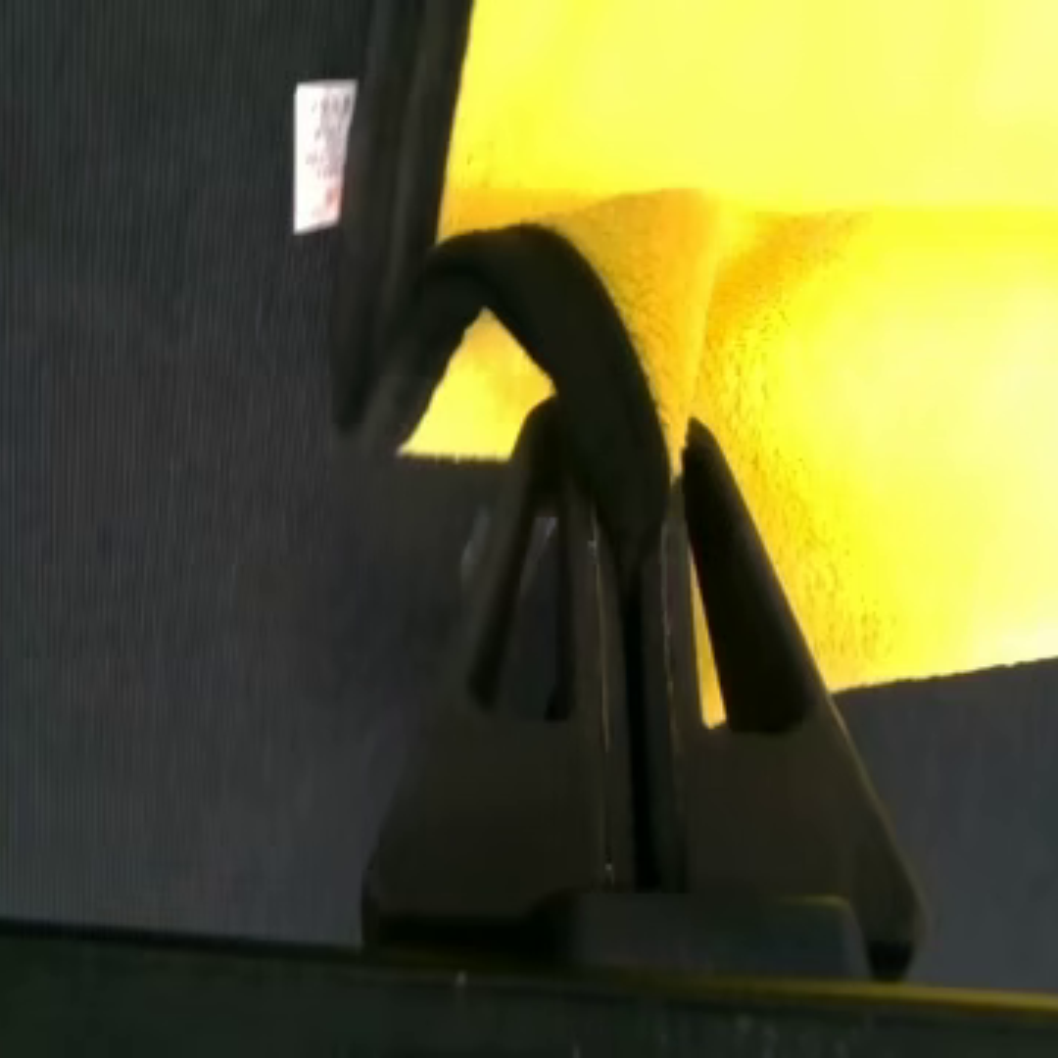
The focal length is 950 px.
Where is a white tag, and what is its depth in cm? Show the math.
Pixel: (327, 98)
Edge pixels: (324, 83), (324, 227)
Apparent size = 227 - 83 = 144 px
True size ≈ 2.5 cm
Distance from the camera = focal length × true size / apparent size = 950 × 2.5 / 144 = 16.5 cm
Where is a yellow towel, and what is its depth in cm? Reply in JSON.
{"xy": [1021, 248], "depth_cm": 20.5}
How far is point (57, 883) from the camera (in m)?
0.214
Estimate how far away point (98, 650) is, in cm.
19.8
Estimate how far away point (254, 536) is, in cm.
19.8
